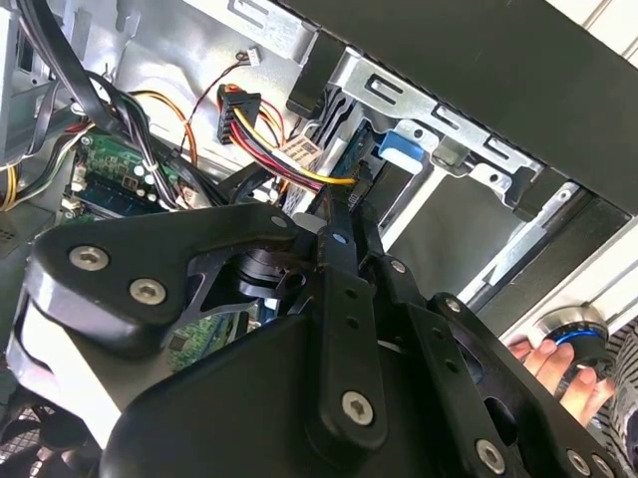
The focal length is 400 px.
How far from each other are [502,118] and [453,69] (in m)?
0.023

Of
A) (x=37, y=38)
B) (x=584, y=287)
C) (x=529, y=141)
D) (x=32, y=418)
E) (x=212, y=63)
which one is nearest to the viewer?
(x=529, y=141)

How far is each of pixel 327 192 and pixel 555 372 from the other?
0.344 m

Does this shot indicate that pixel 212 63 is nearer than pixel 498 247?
No

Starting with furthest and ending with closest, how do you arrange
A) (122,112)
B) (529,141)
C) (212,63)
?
(212,63), (122,112), (529,141)

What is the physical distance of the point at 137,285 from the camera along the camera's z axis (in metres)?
0.071

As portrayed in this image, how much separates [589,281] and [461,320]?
0.348 meters

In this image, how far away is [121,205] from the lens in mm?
299

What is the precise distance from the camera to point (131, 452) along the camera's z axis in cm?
5.1

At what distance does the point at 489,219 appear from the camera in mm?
202

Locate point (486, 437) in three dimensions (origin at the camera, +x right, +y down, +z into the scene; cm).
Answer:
(3.0, 3.5, 6.9)

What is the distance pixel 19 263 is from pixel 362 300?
1.075 feet

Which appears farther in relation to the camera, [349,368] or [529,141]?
[529,141]

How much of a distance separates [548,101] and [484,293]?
81mm

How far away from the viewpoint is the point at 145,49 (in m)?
0.274

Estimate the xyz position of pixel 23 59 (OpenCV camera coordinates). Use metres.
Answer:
(-0.144, -0.087, 0.191)

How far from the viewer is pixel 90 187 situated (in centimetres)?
29.8

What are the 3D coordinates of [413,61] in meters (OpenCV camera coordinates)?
(0.029, -0.053, 0.117)

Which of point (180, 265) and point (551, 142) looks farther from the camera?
point (551, 142)

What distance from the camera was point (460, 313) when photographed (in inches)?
4.57

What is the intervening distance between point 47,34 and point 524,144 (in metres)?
0.184

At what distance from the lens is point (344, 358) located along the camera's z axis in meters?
0.072

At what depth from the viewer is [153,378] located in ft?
0.220
